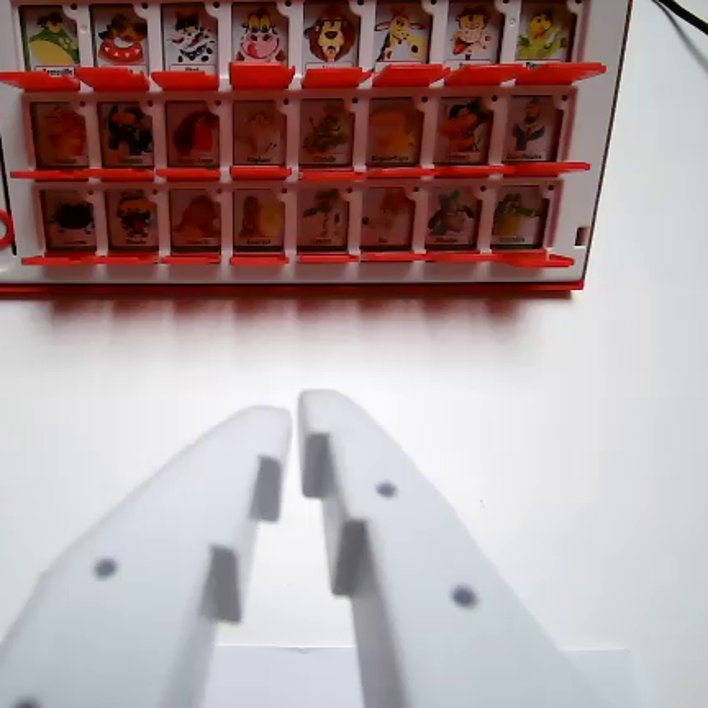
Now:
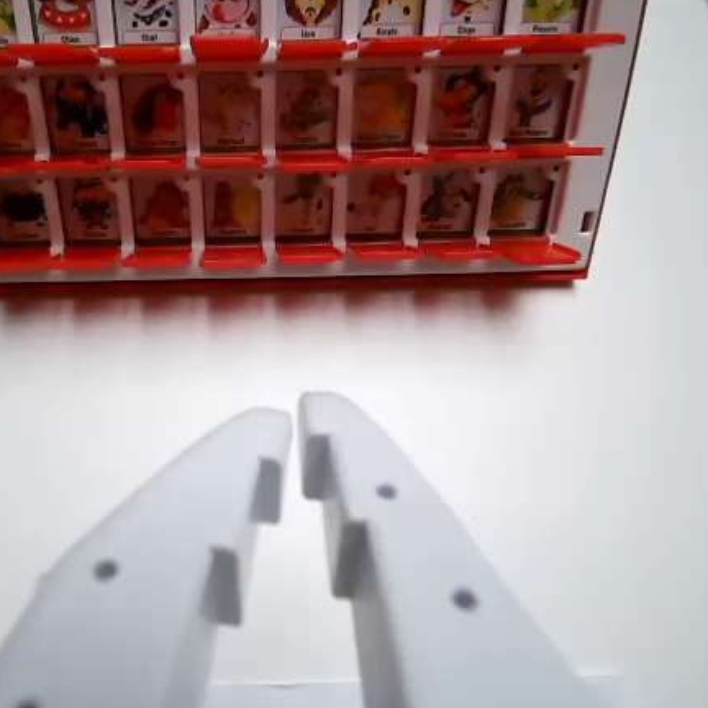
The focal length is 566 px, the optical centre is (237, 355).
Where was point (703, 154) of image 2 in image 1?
[693, 185]
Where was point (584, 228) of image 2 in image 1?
[578, 242]
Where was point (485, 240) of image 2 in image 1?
[488, 251]
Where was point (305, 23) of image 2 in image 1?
[326, 60]
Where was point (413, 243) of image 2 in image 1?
[422, 252]
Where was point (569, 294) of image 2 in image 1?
[567, 302]
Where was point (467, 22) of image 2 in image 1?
[468, 59]
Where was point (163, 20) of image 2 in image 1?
[204, 56]
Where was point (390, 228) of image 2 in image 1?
[401, 240]
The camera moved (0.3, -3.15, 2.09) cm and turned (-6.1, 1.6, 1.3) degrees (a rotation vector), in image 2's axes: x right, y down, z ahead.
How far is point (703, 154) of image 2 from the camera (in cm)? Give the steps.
Same point in image 1: (693, 185)
Lens distortion: small
Corrected for the turn = (693, 185) rotated by (6.1, -1.6, -1.3) degrees = (680, 111)
Shift in y = 111 − 154 = -43 px
Pixels from centre = 111 − 355 = -244 px
Depth = (focal length × move down − pixels from centre × move ahead) / shift = (566 × (-3.15) − (-244) × 2.09) / (-43) = (-1782.9 − (-509.96)) / (-43) = -1272.94 / (-43) = 29.6 cm
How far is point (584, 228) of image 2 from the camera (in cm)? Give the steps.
Same point in image 1: (578, 242)
Lens distortion: small
Corrected for the turn = (578, 242) rotated by (6.1, -1.6, -1.3) degrees = (563, 172)
Shift in y = 172 − 228 = -56 px
Pixels from centre = 172 − 355 = -183 px
Depth = (focal length × move down − pixels from centre × move ahead) / shift = (566 × (-3.15) − (-183) × 2.09) / (-56) = (-1782.9 − (-382.47)) / (-56) = -1400.43 / (-56) = 25.0 cm
